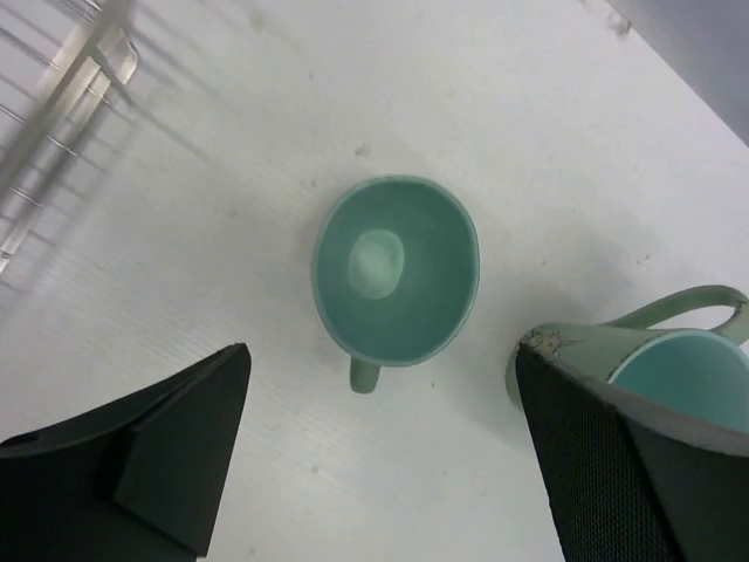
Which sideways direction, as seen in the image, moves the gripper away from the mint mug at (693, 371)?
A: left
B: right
A
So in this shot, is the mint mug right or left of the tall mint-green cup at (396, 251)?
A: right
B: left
A
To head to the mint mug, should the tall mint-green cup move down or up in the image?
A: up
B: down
B
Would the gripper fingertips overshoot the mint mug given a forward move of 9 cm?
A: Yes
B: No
A
